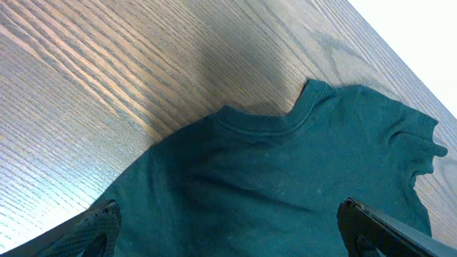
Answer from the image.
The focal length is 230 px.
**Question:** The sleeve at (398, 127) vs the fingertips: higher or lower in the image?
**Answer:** In the image, the sleeve at (398, 127) appears higher than the fingertips.

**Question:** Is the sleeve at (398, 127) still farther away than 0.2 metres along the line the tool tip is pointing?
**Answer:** yep

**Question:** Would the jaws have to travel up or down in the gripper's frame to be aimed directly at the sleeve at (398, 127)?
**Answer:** Move the gripper down.

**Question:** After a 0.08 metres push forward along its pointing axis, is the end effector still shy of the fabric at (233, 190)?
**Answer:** yep

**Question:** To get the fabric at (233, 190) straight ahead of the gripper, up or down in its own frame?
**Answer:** Move the gripper down.

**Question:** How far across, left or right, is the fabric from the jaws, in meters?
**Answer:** Best guess: 0.004 metres to the right.

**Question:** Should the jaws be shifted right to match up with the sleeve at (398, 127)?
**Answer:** yep

